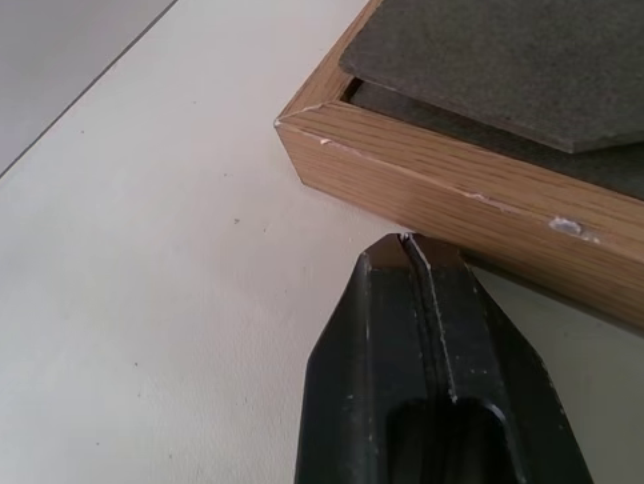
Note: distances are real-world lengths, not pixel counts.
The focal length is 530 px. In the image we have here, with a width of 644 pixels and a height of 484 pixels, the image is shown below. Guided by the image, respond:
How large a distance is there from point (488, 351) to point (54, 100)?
14.4cm

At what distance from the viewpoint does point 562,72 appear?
79 mm

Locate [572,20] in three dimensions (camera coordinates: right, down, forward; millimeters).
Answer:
(42, -37, 84)

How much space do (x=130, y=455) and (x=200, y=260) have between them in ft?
0.127

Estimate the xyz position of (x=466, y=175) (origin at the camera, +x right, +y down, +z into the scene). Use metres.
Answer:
(0.022, -0.010, 0.080)

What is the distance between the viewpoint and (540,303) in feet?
0.295

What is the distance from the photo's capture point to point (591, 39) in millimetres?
80

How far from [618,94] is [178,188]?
0.093 meters

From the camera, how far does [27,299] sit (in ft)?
0.400

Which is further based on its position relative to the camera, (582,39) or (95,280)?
(95,280)

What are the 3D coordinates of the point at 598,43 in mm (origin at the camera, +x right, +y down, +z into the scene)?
(44, -32, 79)

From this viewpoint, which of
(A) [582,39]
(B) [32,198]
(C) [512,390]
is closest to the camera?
(C) [512,390]

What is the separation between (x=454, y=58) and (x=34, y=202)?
0.357 ft

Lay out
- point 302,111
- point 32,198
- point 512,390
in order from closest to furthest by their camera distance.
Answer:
point 512,390 < point 302,111 < point 32,198

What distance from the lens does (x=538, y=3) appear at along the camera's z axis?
0.291ft

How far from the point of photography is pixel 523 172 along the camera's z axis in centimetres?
7.8

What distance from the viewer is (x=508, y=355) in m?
0.065

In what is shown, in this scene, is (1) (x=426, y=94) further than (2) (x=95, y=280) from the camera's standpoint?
No

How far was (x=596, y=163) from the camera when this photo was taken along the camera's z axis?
0.249 feet

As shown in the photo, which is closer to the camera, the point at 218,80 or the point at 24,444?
the point at 24,444

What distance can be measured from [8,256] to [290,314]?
0.246 ft

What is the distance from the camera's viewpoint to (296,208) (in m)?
0.112

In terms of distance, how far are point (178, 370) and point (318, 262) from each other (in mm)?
33
